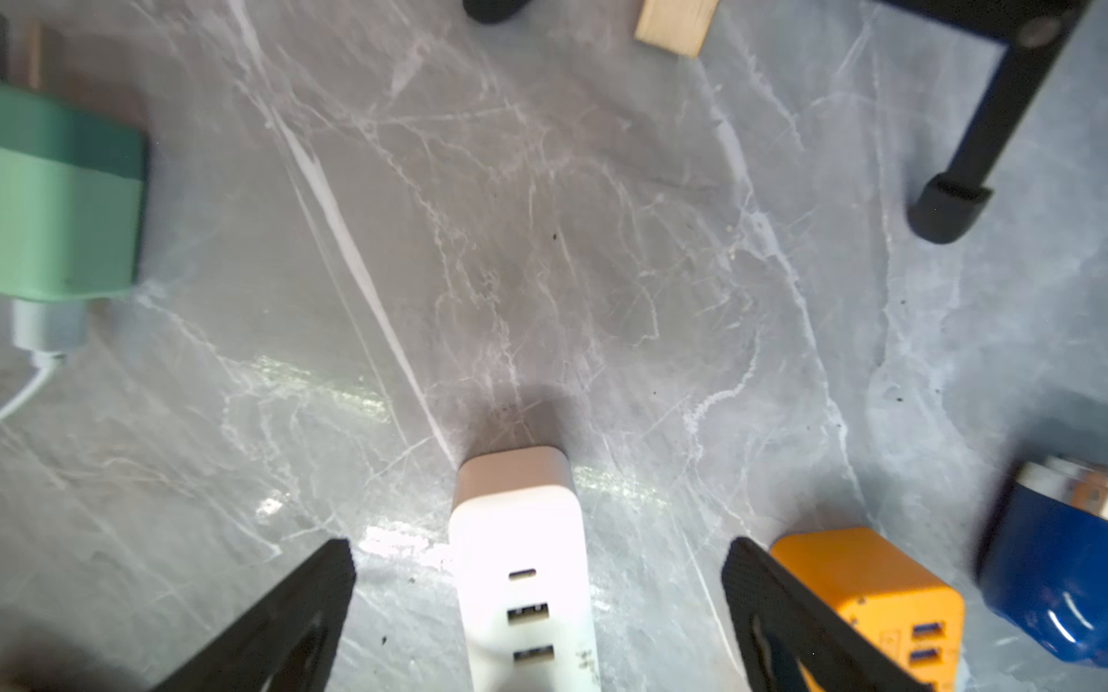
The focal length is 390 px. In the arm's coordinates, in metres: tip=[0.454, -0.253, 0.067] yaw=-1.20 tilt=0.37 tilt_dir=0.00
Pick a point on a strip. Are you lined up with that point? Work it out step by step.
Strip: at (515, 526)
Where the gripper would land: (533, 515)
Offset right in the picture ≈ -0.006 m
Offset up in the picture ≈ -0.003 m
Picture right, in the arm's axes = (cos(yaw), sin(yaw)) = (cos(-1.20), sin(-1.20)) = (0.362, -0.932)
Picture up, in the arm's axes = (-sin(yaw), cos(yaw)) = (0.932, 0.362)
Move = offset right * picture right + offset up * picture up = -0.006 * (0.362, -0.932) + (-0.003) * (0.932, 0.362) = (-0.005, 0.005) m
Target = tip + move = (0.454, -0.253) + (-0.005, 0.005) = (0.449, -0.248) m
Distance to move = sqrt((-0.005)^2 + 0.005^2) = 0.007 m
Lined up (within 0.02 m)? 0.007 < 0.02, so yes
